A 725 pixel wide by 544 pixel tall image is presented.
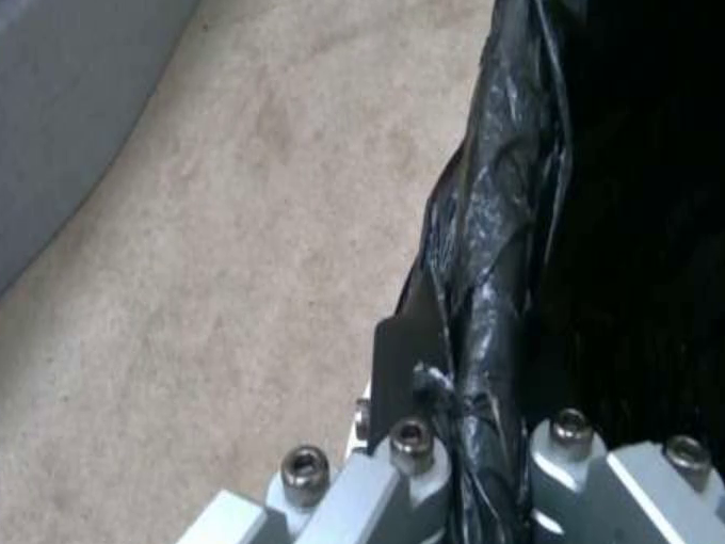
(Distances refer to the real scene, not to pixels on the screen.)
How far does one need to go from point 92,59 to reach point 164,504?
40.4cm

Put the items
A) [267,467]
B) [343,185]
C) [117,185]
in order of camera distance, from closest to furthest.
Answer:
[267,467] < [343,185] < [117,185]

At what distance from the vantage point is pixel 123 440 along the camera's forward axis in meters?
0.493

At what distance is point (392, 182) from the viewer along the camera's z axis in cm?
59.1

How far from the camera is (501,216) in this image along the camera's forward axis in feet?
0.409

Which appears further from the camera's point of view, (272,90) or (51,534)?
(272,90)

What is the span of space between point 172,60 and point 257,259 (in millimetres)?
347

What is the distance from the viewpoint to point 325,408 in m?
0.470

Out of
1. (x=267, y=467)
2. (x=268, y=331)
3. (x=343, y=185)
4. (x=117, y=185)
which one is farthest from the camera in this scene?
(x=117, y=185)

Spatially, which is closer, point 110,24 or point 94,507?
point 94,507

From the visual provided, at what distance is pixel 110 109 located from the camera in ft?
2.198

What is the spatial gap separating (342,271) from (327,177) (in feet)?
0.357

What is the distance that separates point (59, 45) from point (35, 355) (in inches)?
9.82

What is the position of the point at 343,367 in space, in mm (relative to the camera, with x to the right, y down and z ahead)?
(-16, 67, 487)

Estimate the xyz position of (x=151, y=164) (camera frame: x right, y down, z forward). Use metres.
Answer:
(-0.264, -0.100, 0.680)

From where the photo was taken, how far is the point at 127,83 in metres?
0.693

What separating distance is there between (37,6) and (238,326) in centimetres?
31.5

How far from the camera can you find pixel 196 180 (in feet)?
2.133

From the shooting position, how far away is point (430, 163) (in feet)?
1.955

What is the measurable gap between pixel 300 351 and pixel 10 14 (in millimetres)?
372

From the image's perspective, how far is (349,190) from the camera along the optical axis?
59.8 centimetres

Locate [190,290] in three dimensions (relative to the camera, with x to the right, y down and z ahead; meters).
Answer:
(-0.182, 0.016, 0.567)

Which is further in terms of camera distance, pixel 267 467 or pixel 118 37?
pixel 118 37
